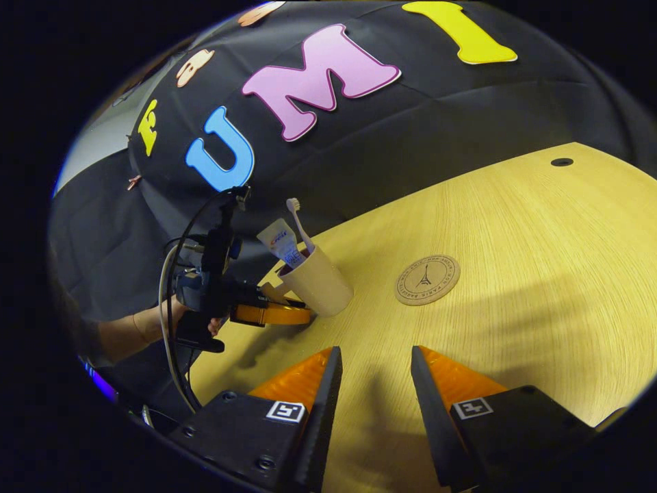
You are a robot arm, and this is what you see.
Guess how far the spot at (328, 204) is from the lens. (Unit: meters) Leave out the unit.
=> 0.663
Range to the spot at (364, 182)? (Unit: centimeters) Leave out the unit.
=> 57.1
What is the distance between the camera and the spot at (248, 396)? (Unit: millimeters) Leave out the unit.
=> 72
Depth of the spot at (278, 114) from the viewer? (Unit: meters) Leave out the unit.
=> 0.487
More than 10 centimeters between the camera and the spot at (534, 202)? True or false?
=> True
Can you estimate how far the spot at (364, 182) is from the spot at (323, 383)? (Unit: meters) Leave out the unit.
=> 0.560
